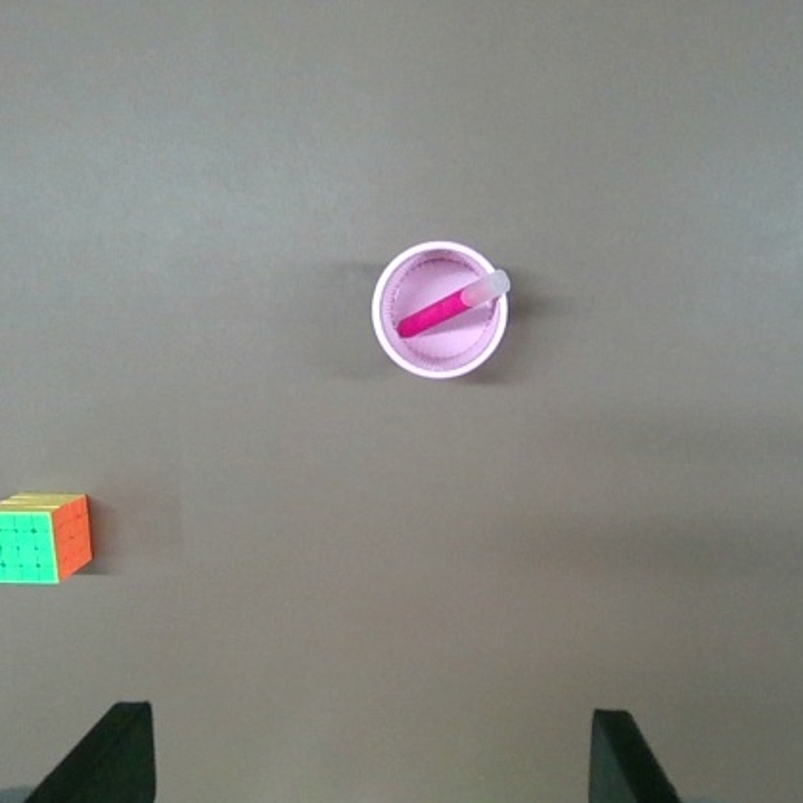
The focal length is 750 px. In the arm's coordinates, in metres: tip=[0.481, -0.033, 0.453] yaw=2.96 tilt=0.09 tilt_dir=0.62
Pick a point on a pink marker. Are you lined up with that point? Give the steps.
Pink marker: at (480, 292)
Going straight down, the gripper lands at: (441, 458)
Offset right in the picture ≈ 0.030 m
Offset up in the picture ≈ 0.126 m
Picture right, in the arm's axes = (cos(yaw), sin(yaw)) = (cos(2.96), sin(2.96)) = (-0.984, 0.181)
Picture up, in the arm's axes = (-sin(yaw), cos(yaw)) = (-0.181, -0.984)
Move = offset right × picture right + offset up × picture up = 0.030 × (-0.984, 0.181) + 0.126 × (-0.181, -0.984) = (-0.052, -0.119) m
New position = tip + move = (0.481, -0.033) + (-0.052, -0.119) = (0.429, -0.152) m
Distance to move = √((-0.052)² + (-0.119)²) = 0.130 m
Lined up (within 0.02 m)? 0.130 ≥ 0.02, so no
